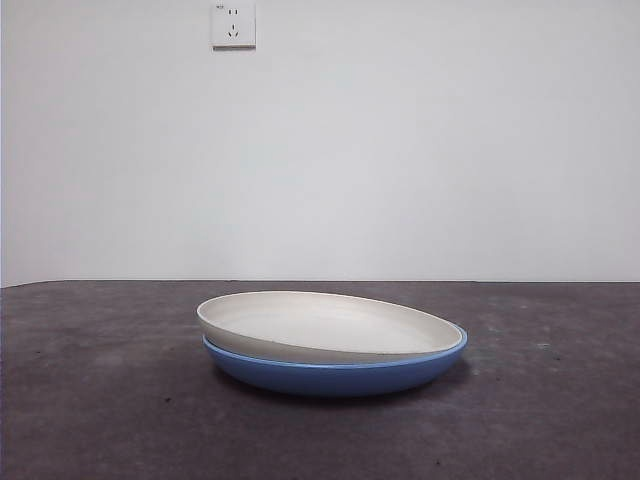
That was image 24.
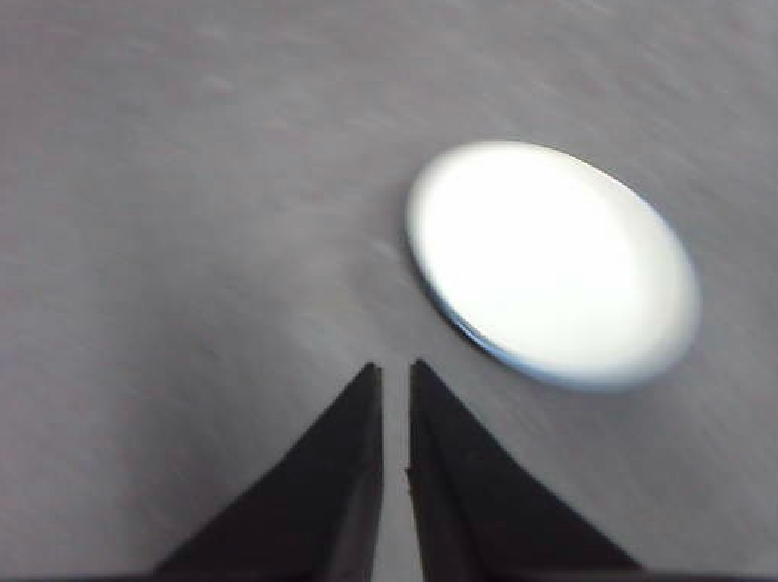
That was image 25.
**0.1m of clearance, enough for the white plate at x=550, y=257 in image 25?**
No.

